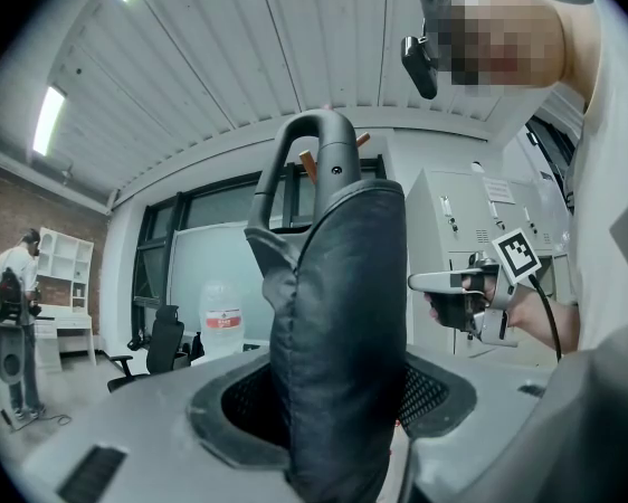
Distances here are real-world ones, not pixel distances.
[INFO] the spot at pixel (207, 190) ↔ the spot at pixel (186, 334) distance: 1.83m
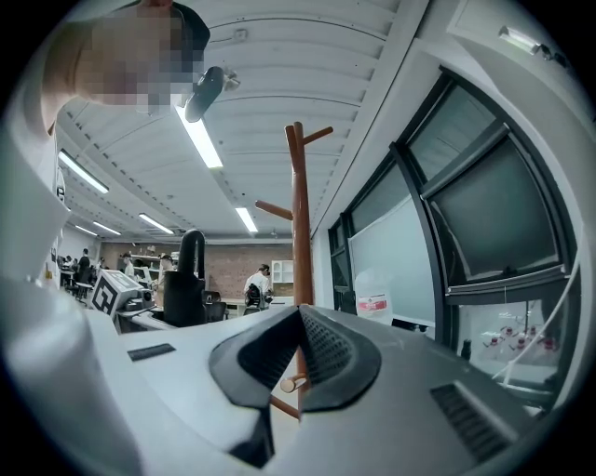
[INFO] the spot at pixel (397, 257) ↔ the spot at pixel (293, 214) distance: 1.63m
